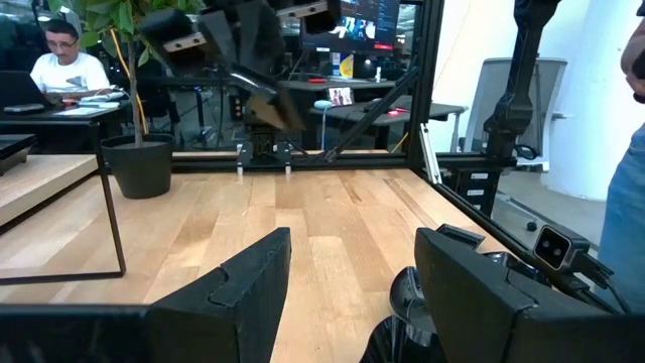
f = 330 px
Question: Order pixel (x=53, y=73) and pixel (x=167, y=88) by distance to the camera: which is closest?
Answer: pixel (x=53, y=73)

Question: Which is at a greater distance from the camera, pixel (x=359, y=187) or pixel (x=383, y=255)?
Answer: pixel (x=359, y=187)

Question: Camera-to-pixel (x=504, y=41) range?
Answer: approximately 2.61 metres

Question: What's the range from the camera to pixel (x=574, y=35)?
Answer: approximately 2.36 metres

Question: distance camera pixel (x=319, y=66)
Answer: approximately 1.48 metres

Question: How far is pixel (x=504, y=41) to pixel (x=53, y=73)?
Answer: approximately 3.36 metres

